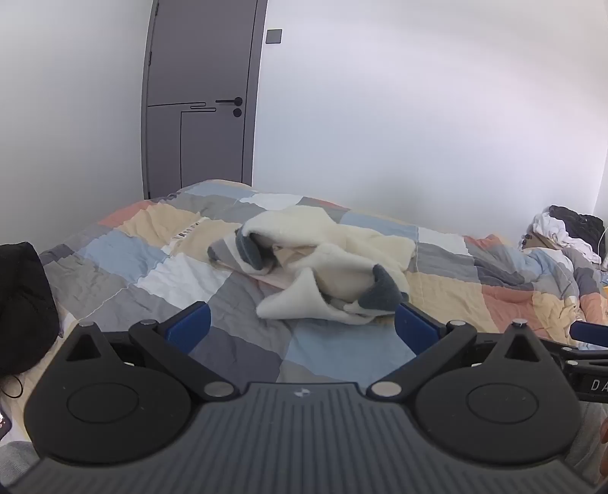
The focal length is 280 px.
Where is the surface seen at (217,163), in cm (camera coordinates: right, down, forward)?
(-49.7, -42.8, 155.5)

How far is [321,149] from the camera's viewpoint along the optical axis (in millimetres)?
1334

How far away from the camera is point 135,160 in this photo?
5.428 feet

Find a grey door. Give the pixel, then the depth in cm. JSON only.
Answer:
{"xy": [198, 103], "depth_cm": 144.3}

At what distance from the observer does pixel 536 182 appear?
1026mm

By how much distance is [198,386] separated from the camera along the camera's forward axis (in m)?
0.058

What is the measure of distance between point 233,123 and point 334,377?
1422mm

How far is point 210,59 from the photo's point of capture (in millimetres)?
1317

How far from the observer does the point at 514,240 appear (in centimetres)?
116.5

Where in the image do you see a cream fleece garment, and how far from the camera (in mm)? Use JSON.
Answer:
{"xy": [327, 258], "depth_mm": 420}

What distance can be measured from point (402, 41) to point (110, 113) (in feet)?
5.601

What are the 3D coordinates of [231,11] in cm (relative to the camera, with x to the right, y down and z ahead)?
(-39.9, -127.4, 116.6)

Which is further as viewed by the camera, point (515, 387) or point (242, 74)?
point (242, 74)

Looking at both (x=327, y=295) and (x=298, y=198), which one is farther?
(x=298, y=198)

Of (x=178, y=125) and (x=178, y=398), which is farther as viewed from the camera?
(x=178, y=125)

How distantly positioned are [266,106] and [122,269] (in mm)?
1124

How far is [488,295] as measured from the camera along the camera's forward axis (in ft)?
1.843

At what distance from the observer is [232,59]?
4.208 feet

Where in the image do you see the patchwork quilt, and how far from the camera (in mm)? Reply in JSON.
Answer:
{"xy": [125, 262], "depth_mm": 548}

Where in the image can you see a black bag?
(23, 304)

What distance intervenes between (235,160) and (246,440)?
5.181 feet
